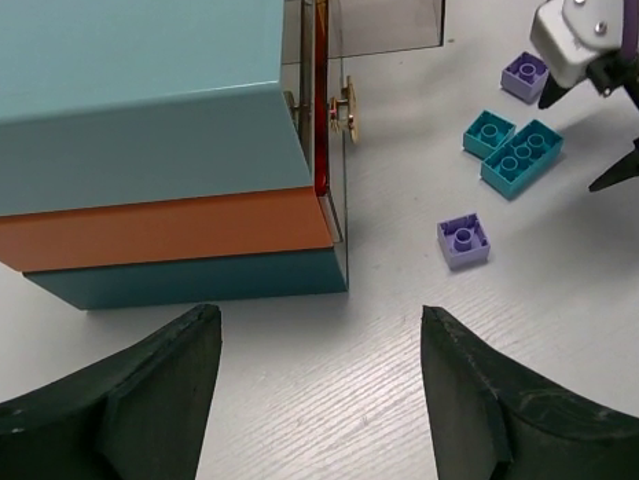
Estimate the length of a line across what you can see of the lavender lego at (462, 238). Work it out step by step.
Actual size ≈ 3.6 cm
Edges: (457, 219), (469, 262)
Apparent size = √((469 - 457)² + (262 - 219)²) = 45 px
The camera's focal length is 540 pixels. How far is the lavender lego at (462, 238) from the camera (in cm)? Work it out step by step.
Distance from the camera = focal length × actual size / apparent size = 540 × 3.6 / 45 = 43.2 cm
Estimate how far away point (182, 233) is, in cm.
33.2
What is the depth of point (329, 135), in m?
0.320
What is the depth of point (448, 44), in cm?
53.4
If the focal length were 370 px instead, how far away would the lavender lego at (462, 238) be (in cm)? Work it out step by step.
Distance from the camera = focal length × actual size / apparent size = 370 × 3.6 / 45 = 29.6 cm
